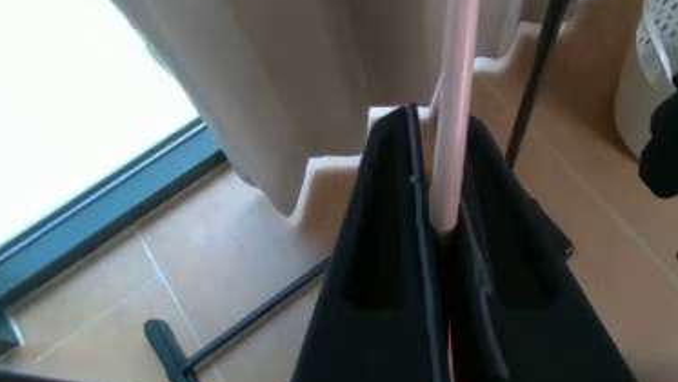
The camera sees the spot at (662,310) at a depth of 1093 millimeters.
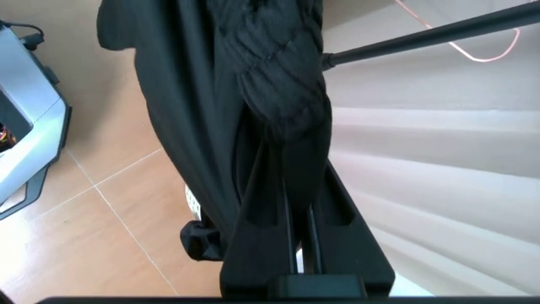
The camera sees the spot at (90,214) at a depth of 1034 millimeters.
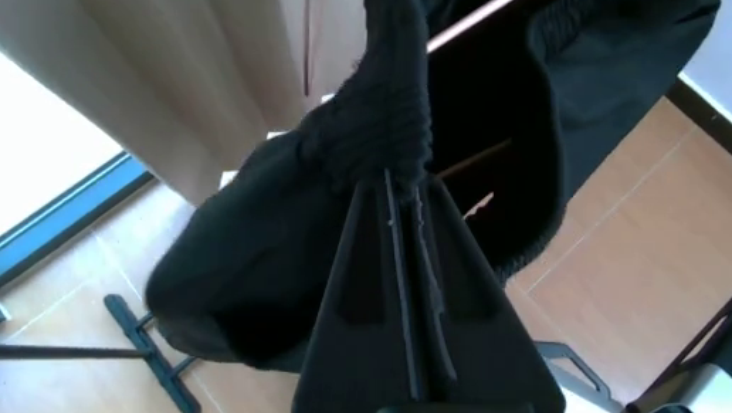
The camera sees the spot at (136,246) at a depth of 1300 millimeters.
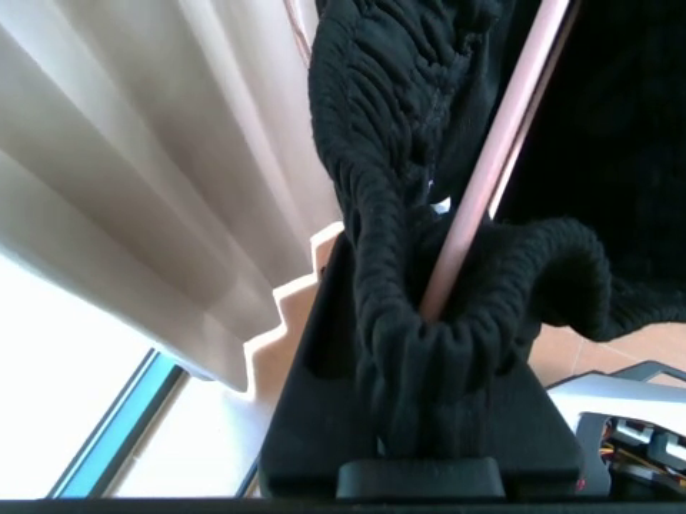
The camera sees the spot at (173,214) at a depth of 804 millimeters.
